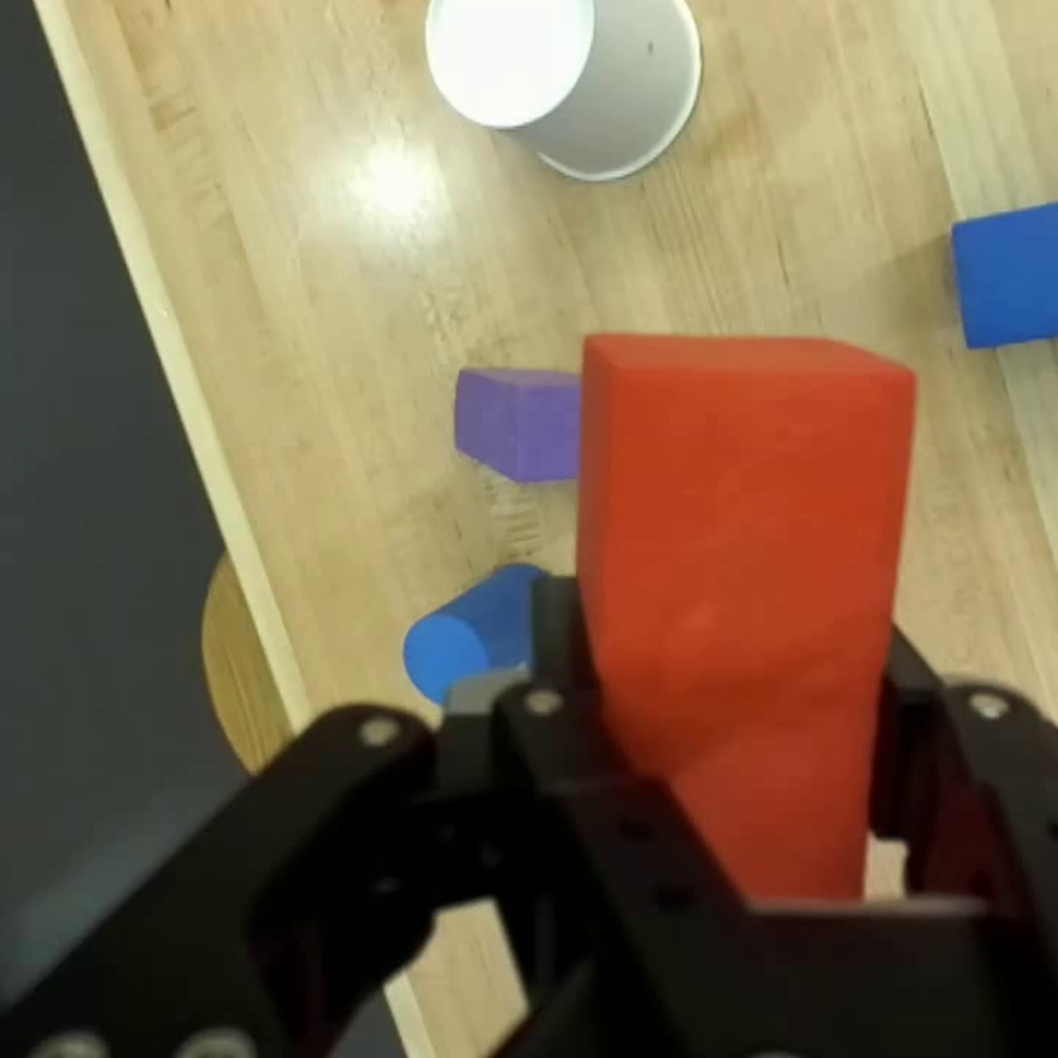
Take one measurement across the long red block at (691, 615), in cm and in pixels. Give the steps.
True span ~ 3.8 cm
Endpoints: (585, 612), (889, 622)
Apparent span = sqrt((889 - 585)**2 + (622 - 612)**2) = 304 px
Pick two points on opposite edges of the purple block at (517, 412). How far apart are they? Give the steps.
True span ~ 4.3 cm
Endpoints: (517, 369), (517, 481)
Apparent span = 481 - 369 = 112 px
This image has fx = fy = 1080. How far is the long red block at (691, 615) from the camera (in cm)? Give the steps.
Depth = focal length * true span / apparent span = 1080 * 3.8 / 304 = 13.5 cm
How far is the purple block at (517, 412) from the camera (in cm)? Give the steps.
Depth = focal length * true span / apparent span = 1080 * 4.3 / 112 = 41.5 cm
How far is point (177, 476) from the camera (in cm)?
187.5
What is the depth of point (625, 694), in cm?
13.5
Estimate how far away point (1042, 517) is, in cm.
38.3
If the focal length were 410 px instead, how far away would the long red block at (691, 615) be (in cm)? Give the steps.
Depth = focal length * true span / apparent span = 410 * 3.8 / 304 = 5.1 cm
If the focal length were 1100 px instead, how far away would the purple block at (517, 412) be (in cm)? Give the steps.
Depth = focal length * true span / apparent span = 1100 * 4.3 / 112 = 42.2 cm
